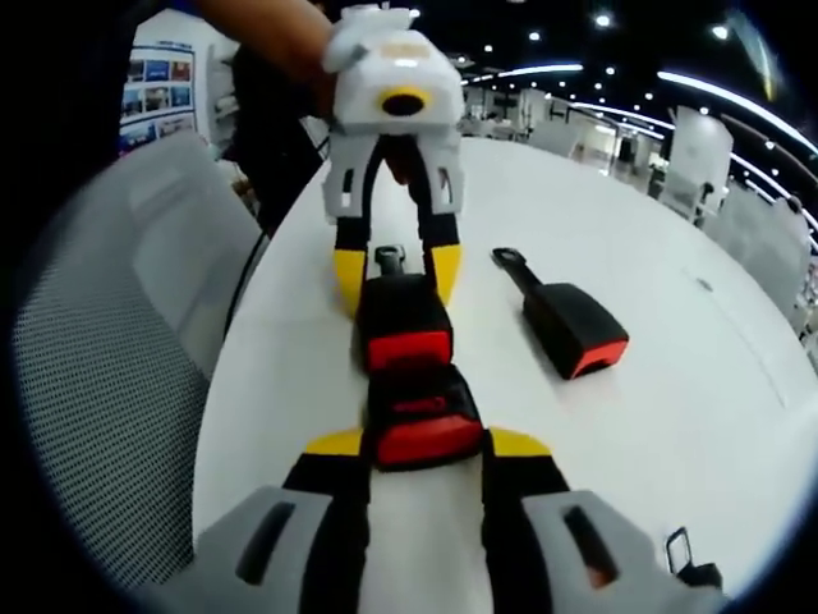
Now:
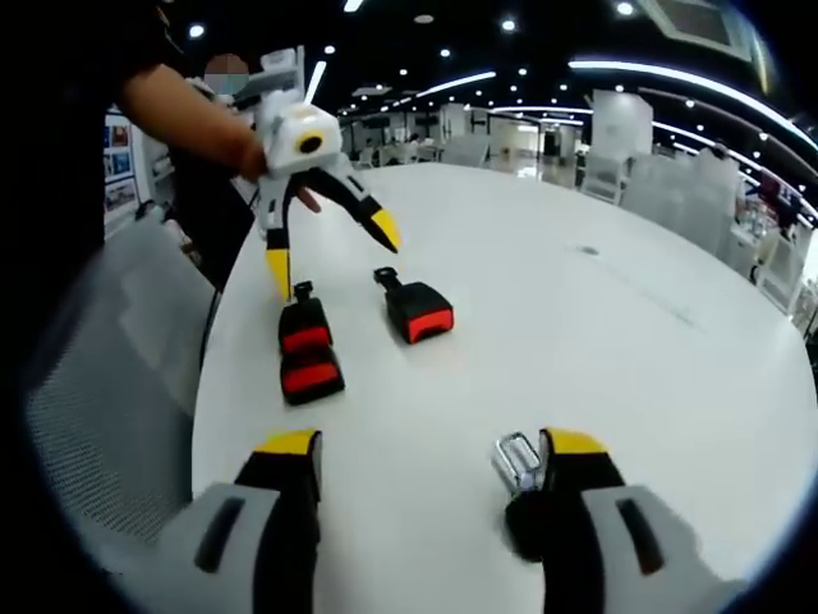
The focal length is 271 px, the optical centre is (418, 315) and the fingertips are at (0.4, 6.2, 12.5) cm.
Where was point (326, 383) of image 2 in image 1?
[459, 448]
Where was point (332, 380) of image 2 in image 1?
[474, 445]
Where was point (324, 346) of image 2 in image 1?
[443, 366]
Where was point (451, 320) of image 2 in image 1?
[620, 353]
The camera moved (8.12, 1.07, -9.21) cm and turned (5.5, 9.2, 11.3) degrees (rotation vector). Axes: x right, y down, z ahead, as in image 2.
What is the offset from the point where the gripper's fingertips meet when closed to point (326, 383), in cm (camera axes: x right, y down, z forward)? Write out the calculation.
Same point in image 1: (459, 448)
Lens distortion: too large to triangulate
Depth by eye: about 19.1 cm
Right of the camera: about -6.9 cm
Down from the camera: about 5.1 cm
Offset = (right, down, depth) - fingertips = (-6.9, 5.1, 19.1) - (0.4, 6.2, 12.5) = (-7.3, -1.1, 6.6) cm
Between the fingers? no
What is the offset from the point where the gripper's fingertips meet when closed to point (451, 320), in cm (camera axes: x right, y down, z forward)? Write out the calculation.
Same point in image 1: (620, 353)
Lens distortion: too large to triangulate
Depth by eye: about 24.9 cm
Right of the camera = (x - centre x) * depth / focal length = (451 - 418) * 24.9 / 271 = 3.0 cm
Down from the camera = (y - centre y) * depth / focal length = (320 - 315) * 24.9 / 271 = 0.5 cm
Offset = (right, down, depth) - fingertips = (3.0, 0.5, 24.9) - (0.4, 6.2, 12.5) = (2.6, -5.7, 12.4) cm
Between the fingers? no
